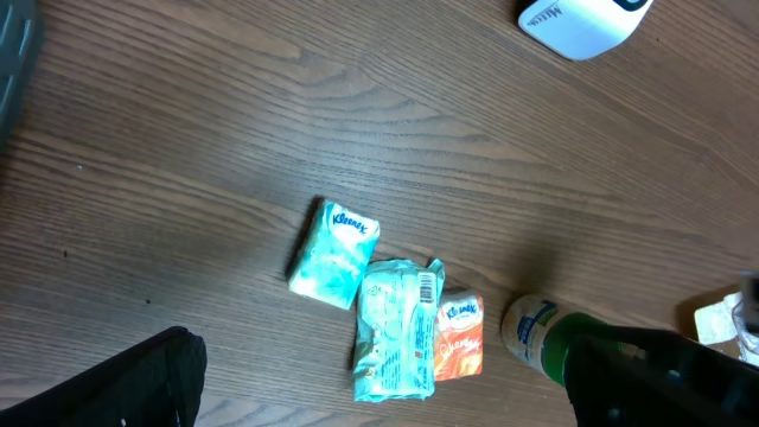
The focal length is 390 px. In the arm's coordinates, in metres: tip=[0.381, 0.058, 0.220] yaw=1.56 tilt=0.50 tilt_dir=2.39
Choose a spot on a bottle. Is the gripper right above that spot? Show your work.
Bottle: pixel (541, 325)
Where the gripper would land: (282, 229)
Error right in the picture ≈ 0.209 m
Error up in the picture ≈ -0.083 m
Picture right, in the arm's axes = (cos(yaw), sin(yaw)) = (cos(1.56), sin(1.56)) = (0.011, 1.000)
Picture up, in the arm's axes = (-sin(yaw), cos(yaw)) = (-1.000, 0.011)
Move = error right × picture right + error up × picture up = 0.209 × (0.011, 1.000) + (-0.083) × (-1.000, 0.011) = (0.085, 0.208) m
Target = tip + move = (0.381, 0.058) + (0.085, 0.208) = (0.466, 0.266) m
Length of the move = √(0.085² + 0.208²) = 0.225 m
Lined up (within 0.02 m)? 0.225 ≥ 0.02, so no
